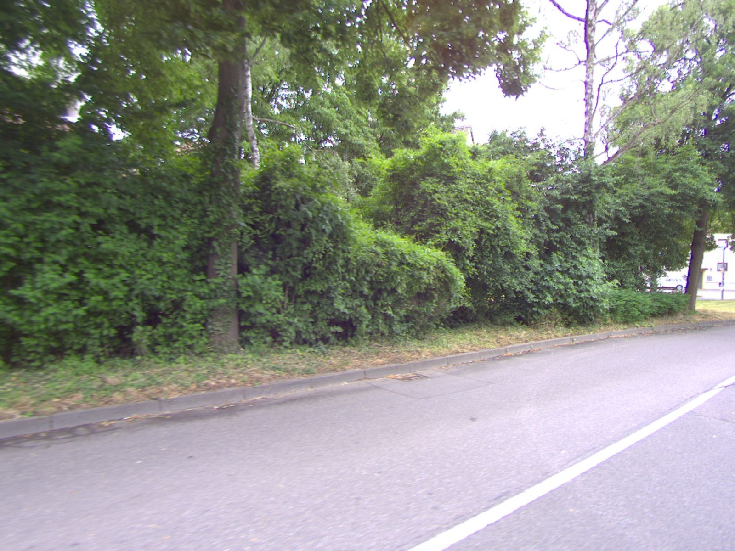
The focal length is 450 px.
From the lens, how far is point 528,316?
1240cm

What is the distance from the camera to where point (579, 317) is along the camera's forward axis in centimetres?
1349

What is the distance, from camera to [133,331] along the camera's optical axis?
18.2 ft

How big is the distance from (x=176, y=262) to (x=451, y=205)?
20.0 ft

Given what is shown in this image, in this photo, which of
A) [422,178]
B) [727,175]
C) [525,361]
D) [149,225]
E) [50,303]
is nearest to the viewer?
[50,303]

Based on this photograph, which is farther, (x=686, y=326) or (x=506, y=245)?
(x=686, y=326)

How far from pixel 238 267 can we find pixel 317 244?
142 cm

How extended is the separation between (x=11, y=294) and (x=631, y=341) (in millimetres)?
12387

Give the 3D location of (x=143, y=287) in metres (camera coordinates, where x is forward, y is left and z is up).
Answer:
(5.69, 2.88, -0.15)

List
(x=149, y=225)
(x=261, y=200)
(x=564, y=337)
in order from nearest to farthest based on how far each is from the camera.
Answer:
(x=149, y=225) < (x=261, y=200) < (x=564, y=337)

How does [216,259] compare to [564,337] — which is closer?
[216,259]

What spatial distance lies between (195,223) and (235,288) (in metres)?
1.05

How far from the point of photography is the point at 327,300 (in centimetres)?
782

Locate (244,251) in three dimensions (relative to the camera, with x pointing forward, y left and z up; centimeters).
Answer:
(721, 199, 37)

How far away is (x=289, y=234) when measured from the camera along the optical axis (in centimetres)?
687

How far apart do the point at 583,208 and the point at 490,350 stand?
650cm

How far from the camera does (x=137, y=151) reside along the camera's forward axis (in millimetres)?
6692

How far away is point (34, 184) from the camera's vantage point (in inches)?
193

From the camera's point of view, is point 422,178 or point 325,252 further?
point 422,178

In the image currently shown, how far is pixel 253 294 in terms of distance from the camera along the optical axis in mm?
6601

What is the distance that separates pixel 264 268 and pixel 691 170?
591 inches

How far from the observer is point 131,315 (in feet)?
20.5

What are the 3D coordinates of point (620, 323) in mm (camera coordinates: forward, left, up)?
(14029, -7666, -1410)
